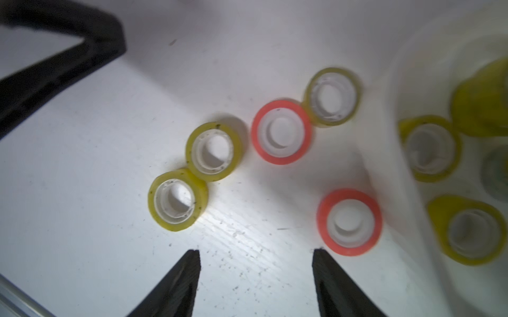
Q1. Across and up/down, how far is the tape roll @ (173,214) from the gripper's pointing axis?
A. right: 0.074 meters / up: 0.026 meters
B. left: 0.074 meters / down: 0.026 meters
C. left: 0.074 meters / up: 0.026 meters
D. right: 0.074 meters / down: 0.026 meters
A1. B

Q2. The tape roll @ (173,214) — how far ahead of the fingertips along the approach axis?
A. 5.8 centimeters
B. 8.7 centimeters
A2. A

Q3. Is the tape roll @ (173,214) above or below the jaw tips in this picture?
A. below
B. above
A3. B

